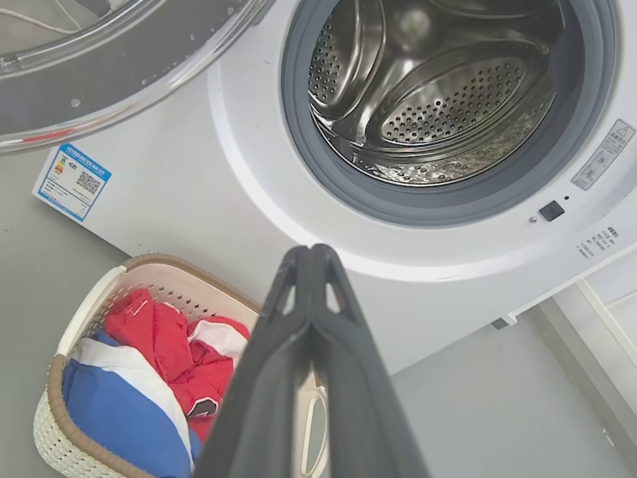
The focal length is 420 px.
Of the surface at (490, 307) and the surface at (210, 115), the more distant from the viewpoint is the surface at (490, 307).
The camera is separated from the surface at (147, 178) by 53.1 centimeters.
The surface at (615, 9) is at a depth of 37.2 centimeters.
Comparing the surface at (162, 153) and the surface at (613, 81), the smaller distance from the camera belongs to the surface at (613, 81).
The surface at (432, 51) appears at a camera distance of 75.8 centimeters.
